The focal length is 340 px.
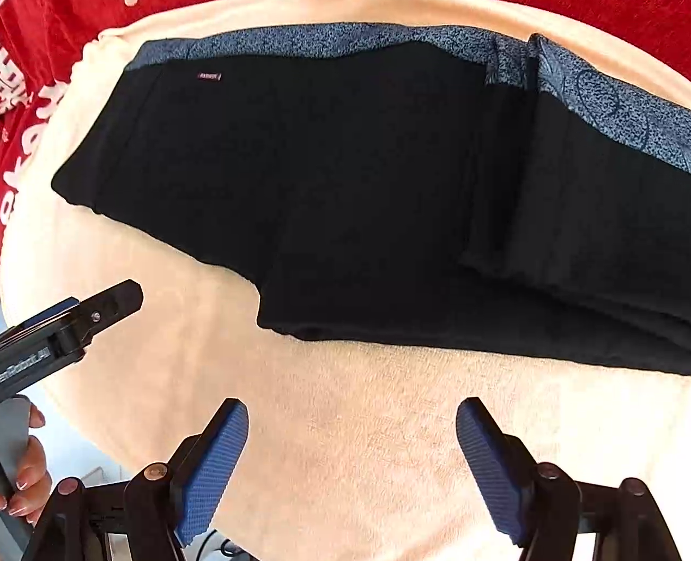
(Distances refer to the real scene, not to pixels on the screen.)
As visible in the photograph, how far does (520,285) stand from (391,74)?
153mm

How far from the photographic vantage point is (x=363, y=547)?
0.166m

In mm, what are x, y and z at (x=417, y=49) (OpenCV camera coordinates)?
(45, -152, 178)

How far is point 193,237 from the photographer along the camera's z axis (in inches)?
7.79

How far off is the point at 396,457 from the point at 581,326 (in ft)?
0.400

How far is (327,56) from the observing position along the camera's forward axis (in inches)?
8.01

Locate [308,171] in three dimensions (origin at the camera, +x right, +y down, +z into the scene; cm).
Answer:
(-2.2, -6.5, 19.0)

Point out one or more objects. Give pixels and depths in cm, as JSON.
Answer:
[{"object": "cream towel", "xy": [387, 462], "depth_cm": 17.1}, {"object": "black pants", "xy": [387, 201], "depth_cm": 17.0}]

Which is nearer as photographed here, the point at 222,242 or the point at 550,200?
the point at 550,200

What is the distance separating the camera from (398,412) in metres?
0.173

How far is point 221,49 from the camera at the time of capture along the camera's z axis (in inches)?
8.66

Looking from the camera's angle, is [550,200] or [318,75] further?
[318,75]

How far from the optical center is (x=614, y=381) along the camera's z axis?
0.142 meters

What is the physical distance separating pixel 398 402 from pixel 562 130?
0.164 m

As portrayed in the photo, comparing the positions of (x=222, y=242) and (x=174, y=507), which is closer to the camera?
(x=174, y=507)

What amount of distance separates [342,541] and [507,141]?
0.256 meters

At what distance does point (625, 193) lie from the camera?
4.80 inches

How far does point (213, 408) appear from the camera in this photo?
7.92 inches
